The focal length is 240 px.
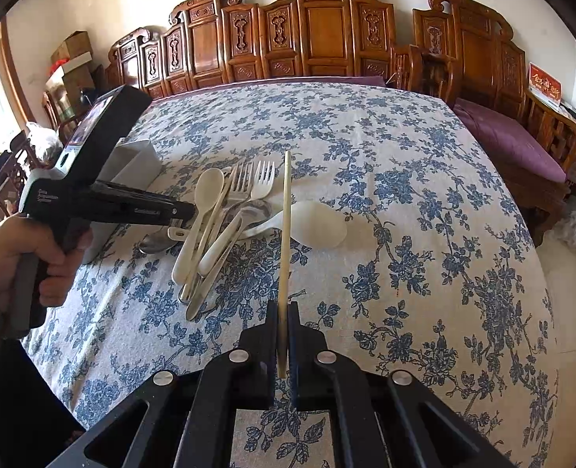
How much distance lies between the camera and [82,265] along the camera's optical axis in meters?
0.234

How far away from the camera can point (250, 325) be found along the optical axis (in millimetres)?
172

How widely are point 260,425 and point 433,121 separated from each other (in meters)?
0.548

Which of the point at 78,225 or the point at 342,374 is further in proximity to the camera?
the point at 78,225

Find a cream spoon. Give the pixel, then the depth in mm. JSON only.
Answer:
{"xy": [201, 216], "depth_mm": 248}

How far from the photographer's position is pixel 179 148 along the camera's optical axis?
390mm

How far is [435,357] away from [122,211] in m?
0.249

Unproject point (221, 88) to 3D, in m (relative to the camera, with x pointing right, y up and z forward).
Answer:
(-0.354, 0.801, 1.113)

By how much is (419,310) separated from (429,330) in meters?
0.019

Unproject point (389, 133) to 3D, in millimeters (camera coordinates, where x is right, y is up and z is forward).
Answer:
(167, 168, 349)

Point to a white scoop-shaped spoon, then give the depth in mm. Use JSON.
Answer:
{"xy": [319, 224], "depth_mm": 206}

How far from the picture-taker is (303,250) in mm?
213

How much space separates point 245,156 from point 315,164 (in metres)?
0.104

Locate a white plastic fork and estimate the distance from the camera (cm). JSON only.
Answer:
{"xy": [264, 177], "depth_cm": 29.1}

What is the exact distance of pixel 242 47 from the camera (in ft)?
3.451

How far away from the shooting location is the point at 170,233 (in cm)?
22.3

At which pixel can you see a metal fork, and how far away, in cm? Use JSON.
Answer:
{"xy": [240, 181], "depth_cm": 29.1}

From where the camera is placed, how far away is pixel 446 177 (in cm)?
26.5

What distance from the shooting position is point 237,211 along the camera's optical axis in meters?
0.256

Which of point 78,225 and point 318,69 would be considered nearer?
point 78,225

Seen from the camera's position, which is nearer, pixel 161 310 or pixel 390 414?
pixel 390 414
